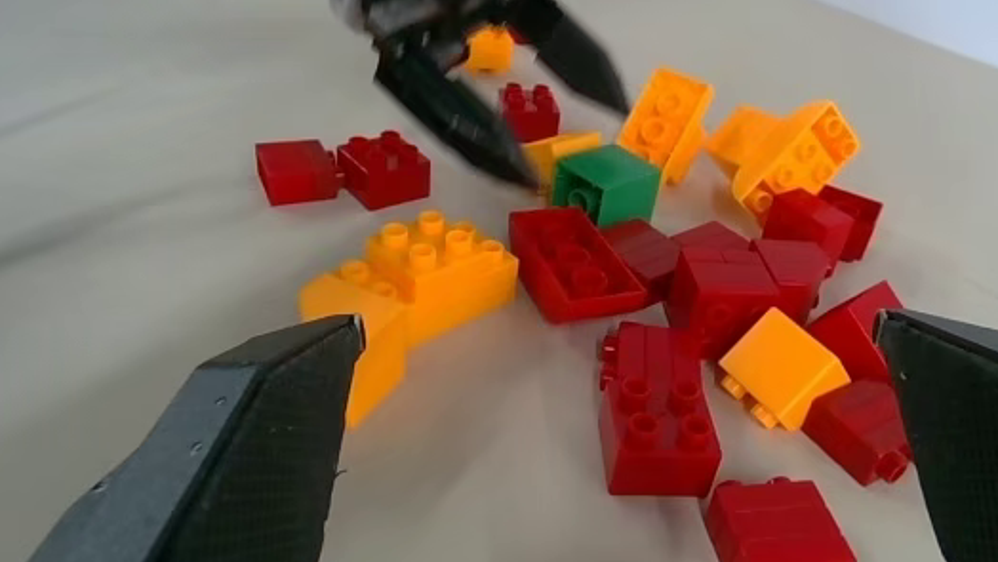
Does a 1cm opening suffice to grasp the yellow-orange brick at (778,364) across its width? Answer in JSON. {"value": false}
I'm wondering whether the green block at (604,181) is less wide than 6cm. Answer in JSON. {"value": true}
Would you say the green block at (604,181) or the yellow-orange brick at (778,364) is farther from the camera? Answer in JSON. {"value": "green block"}
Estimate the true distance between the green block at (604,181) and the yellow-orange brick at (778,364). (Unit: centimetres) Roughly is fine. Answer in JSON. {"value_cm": 11}
